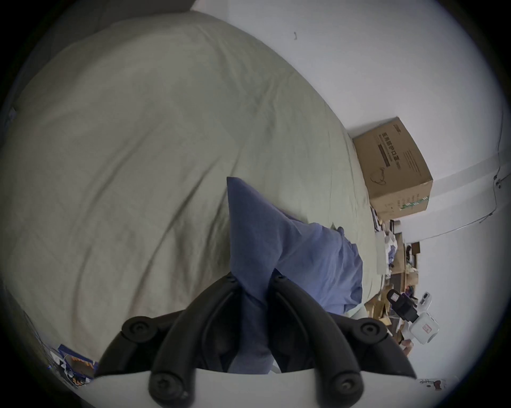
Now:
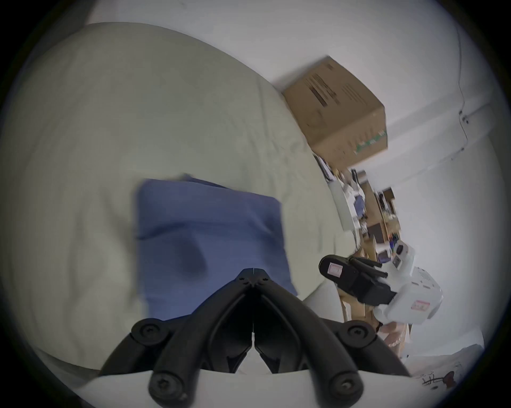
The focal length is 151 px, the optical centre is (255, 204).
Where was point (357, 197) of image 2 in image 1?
[391, 247]
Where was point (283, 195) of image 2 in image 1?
[359, 242]
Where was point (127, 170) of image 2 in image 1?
[316, 219]
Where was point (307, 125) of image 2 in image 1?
[370, 179]
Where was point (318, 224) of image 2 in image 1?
[367, 265]
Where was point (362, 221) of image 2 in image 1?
[389, 268]
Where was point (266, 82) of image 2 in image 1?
[345, 130]
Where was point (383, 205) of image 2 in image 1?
[408, 258]
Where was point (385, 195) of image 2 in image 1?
[412, 248]
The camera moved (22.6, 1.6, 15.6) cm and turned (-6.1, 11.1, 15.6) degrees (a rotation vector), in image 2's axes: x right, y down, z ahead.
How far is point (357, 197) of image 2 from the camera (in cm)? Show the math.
Match in image 1: (391, 247)
Lens distortion: too large to triangulate
Estimated depth ≈ 99.2 cm
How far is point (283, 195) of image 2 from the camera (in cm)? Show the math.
Match in image 1: (359, 242)
Lens distortion: too large to triangulate
Estimated depth ≈ 37.1 cm
